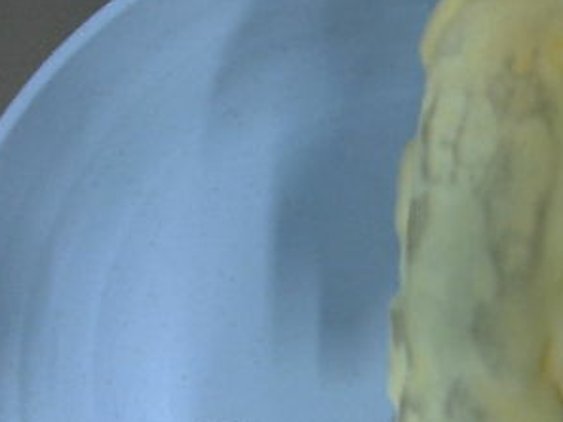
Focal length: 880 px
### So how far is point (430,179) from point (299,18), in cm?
4.9 centimetres

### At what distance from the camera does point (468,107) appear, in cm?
15.7 centimetres

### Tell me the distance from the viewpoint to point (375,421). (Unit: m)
0.200 metres

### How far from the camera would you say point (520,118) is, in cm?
15.0 centimetres

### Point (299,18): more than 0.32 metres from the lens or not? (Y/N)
N

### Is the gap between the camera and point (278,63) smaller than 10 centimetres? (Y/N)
N

